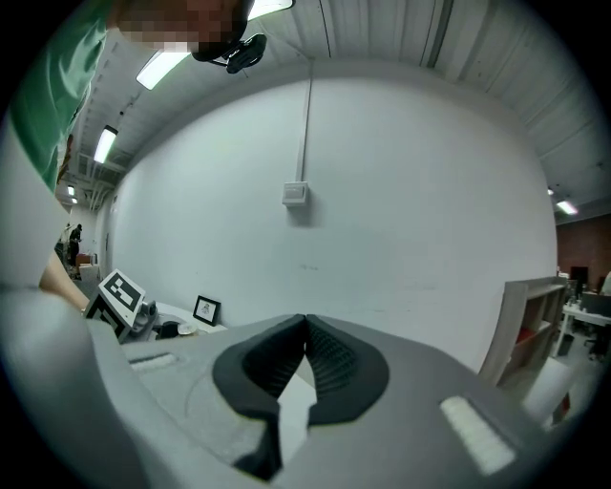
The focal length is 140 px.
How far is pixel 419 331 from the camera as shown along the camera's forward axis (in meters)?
0.409

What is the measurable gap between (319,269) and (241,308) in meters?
0.380

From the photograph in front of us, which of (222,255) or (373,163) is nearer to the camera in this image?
(373,163)

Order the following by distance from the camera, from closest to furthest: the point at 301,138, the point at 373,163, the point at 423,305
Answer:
the point at 423,305, the point at 373,163, the point at 301,138

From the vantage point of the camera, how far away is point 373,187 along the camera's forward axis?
0.494 m

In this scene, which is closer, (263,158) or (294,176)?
(294,176)

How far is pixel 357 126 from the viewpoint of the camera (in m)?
0.529

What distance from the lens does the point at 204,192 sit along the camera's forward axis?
2.216 ft

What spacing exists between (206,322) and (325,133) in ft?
3.379

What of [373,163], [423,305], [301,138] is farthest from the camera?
[301,138]

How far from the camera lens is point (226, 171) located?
2.143ft

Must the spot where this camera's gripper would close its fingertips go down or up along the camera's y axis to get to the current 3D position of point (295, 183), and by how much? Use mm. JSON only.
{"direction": "up", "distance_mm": 276}

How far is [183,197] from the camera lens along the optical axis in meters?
0.722

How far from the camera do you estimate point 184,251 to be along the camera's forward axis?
0.672 m

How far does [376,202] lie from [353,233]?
0.476 feet

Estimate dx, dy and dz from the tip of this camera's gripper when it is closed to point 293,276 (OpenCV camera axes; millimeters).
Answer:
(-40, 68, 420)

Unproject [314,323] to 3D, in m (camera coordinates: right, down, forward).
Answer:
(0.006, 0.057, 0.096)

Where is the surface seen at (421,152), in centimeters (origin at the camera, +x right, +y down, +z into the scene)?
(49.8, -39.7, 46.1)

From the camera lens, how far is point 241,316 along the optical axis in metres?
0.559

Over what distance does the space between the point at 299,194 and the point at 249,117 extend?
685 mm

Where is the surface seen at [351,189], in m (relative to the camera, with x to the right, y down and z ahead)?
(0.172, -0.206, 0.511)

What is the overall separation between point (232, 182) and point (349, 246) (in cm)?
61.9

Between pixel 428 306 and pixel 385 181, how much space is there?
1.624ft

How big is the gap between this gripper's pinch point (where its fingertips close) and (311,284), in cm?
41.5

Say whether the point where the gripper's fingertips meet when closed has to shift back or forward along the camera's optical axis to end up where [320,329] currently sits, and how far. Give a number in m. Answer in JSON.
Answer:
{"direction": "back", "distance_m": 0.018}

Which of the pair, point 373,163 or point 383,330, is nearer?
point 383,330

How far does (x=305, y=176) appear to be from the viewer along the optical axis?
554 millimetres
